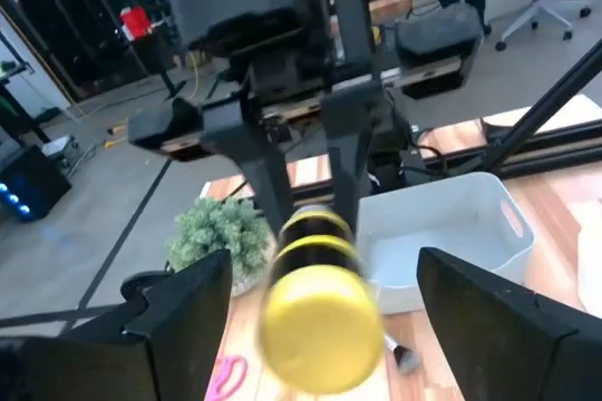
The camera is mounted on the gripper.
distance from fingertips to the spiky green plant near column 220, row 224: 37.1 centimeters
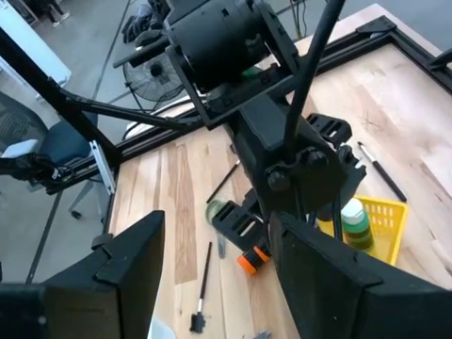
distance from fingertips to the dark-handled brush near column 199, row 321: 42.8 centimeters
